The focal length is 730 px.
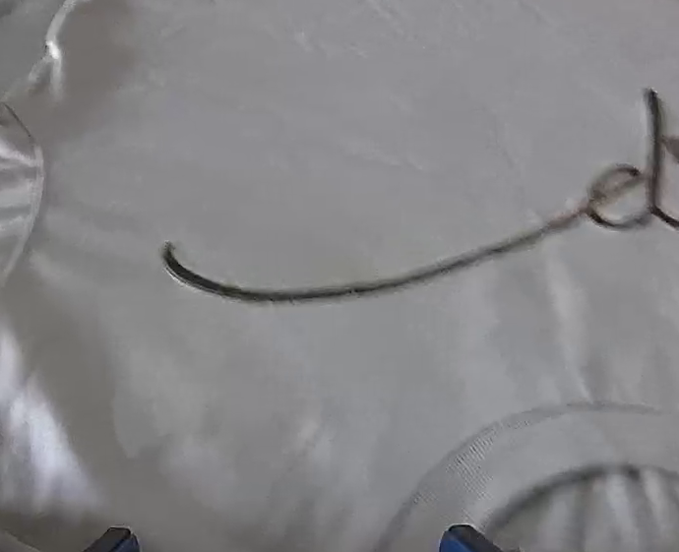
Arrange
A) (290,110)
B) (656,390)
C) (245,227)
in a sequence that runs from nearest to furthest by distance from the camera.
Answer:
1. (656,390)
2. (245,227)
3. (290,110)

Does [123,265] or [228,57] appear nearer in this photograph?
[123,265]

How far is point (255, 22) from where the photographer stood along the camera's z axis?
1.287 ft

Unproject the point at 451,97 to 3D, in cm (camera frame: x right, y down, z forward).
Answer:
(5.5, -8.8, 35.1)

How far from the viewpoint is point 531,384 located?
0.240 metres

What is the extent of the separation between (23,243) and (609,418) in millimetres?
229

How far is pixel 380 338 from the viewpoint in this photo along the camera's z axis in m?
0.252

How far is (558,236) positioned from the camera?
29.0 cm

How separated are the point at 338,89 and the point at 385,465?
202 millimetres

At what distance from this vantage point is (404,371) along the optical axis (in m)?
0.243

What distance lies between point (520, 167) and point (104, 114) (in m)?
0.194

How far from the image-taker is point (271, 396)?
0.235 metres

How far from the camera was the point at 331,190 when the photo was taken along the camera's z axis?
30.3 cm

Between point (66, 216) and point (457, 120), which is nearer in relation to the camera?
point (66, 216)

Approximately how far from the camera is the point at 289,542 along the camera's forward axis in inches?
7.78

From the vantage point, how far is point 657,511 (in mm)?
204

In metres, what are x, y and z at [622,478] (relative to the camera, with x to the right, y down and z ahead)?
(0.090, 0.062, 0.213)

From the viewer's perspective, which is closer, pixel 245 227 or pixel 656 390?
pixel 656 390

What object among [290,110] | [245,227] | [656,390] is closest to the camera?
[656,390]

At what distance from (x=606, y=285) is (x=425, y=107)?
0.415 feet

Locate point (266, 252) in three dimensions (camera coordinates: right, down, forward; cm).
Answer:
(-2.8, -0.9, 27.9)

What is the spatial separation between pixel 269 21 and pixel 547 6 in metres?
0.170

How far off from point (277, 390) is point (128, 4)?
0.920ft
